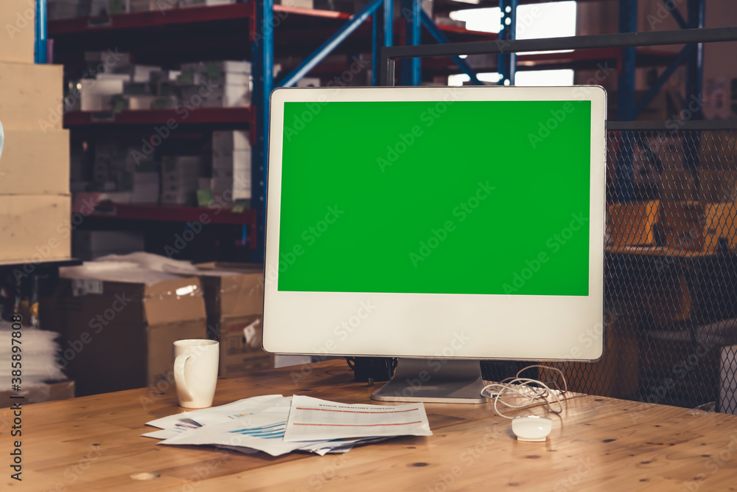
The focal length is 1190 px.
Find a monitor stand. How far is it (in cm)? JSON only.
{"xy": [434, 382], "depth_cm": 202.2}
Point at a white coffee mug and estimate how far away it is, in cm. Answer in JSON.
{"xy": [195, 372], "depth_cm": 190.4}
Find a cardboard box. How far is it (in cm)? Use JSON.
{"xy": [120, 324], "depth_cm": 343.3}
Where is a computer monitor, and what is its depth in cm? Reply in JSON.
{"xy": [437, 228], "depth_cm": 196.8}
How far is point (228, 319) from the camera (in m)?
3.644
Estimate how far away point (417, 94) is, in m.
1.983
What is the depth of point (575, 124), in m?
1.961
